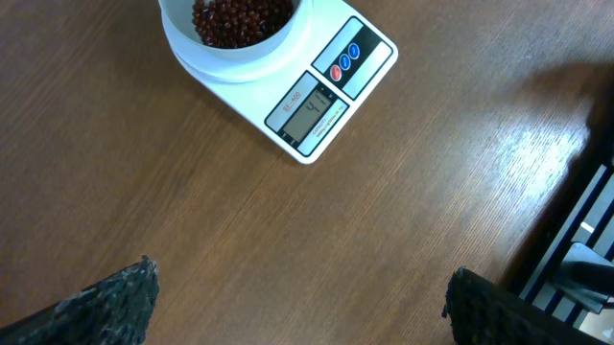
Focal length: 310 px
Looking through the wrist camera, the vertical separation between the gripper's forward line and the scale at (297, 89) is 12 mm up.
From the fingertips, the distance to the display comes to 232 mm.
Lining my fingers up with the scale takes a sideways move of 9 mm to the left.
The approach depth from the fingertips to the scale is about 236 mm.
